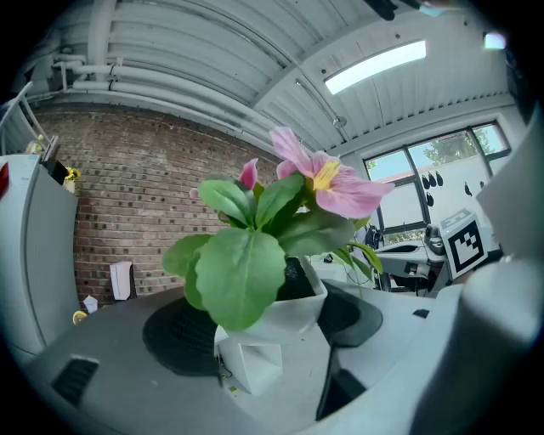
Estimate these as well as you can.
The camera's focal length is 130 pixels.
Prompt: How far away does the pink flowers @ (327, 183) sit from the point where this was shot (millimetres)? Return JSON.
Response: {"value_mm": 75}

Prompt: Determine whether point (161, 208) is positioned farther from the camera than point (312, 127). Return JSON.
Response: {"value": false}

Prompt: Estimate how far the pink flowers @ (327, 183) lies from point (254, 214) in the physical scene. Give it in millimetres. Return JSON.
Response: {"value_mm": 49}

Prompt: Estimate the real-world distance between point (312, 127) and point (203, 139). Give it in millimetres. Return JSON.
Response: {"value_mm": 1748}

Prompt: What's the distance to point (225, 133) from the camera position (millimetres)? Return JSON.
Response: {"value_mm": 1434}

